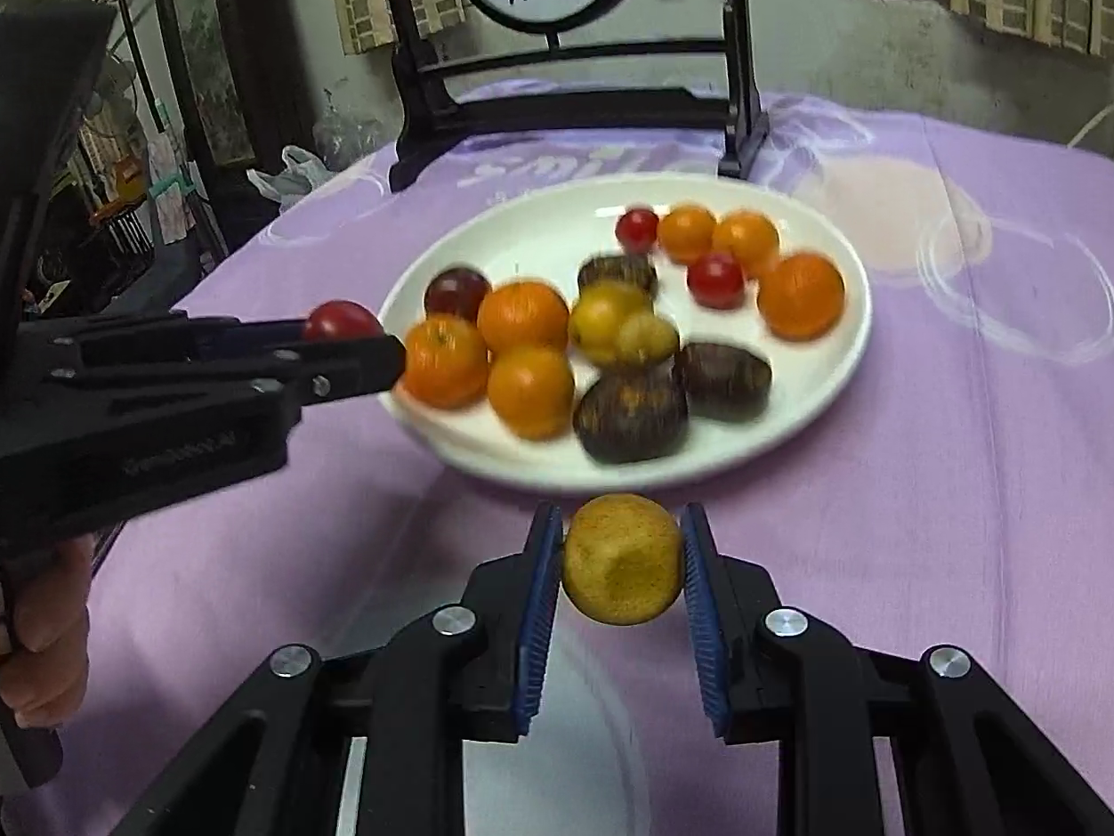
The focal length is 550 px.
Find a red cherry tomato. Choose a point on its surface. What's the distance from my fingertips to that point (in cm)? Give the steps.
Where the fingertips would meet: pixel (625, 531), depth ≈ 12.9 cm
Red cherry tomato: pixel (714, 281), depth ≈ 27.6 cm
Forward = object depth - fingertip depth = 27.6 - 12.9 = 14.7 cm
Right of the fingertips ≈ 4.7 cm
Down from the fingertips ≈ -8.7 cm
Distance = √(forward² + right² + down²) = √(14.7² + 4.7² + (-8.7)²) = 17.7 cm
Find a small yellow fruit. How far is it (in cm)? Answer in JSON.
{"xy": [625, 542], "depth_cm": 10.5}
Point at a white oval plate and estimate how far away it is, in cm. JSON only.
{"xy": [541, 232], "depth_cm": 35.9}
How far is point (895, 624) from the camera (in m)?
0.162
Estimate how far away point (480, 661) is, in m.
0.072
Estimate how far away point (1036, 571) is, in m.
0.159
